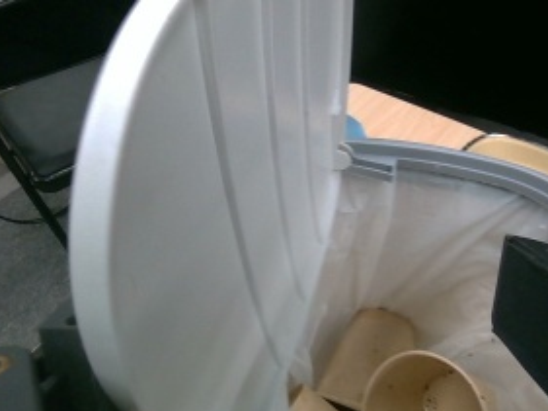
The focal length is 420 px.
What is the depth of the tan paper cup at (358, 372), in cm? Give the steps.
Actual size ≈ 8.3 cm
Edge pixels: (340, 404), (394, 314)
Size in pixels = √((394 - 340)² + (404 - 314)²) = 105 px
Depth = focal length × actual size / size in pixels = 420 × 8.3 / 105 = 33.2 cm
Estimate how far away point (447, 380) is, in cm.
30.9
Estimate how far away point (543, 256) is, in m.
0.084
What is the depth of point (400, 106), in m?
0.679
